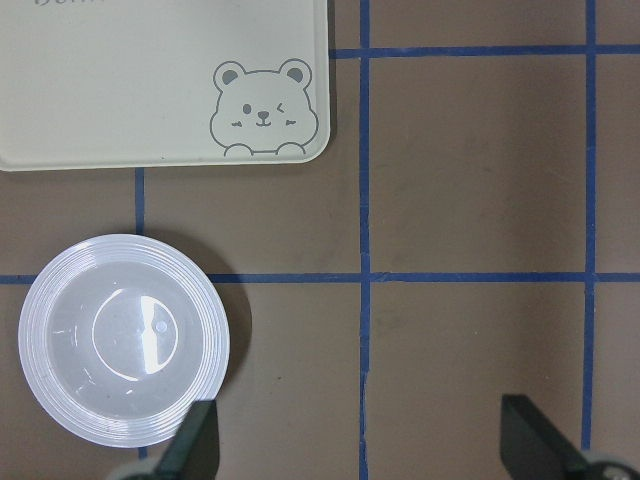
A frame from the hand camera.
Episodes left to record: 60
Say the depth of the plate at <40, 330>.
48.3 cm
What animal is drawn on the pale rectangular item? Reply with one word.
Bear
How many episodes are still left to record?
There are 60 episodes left to record.
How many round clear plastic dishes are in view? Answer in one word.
One
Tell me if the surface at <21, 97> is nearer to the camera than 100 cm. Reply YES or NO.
YES
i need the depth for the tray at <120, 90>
50.1 cm
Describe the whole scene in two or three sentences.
A brown surface is marked into a grid with blue lines. A pale rectangular item with a cartoon drawing on it lies at the top left, and a round, clear plastic dish sits below it. Dark gripper fingers show at the bottom edge of the photo.
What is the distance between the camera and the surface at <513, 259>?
49.4 cm
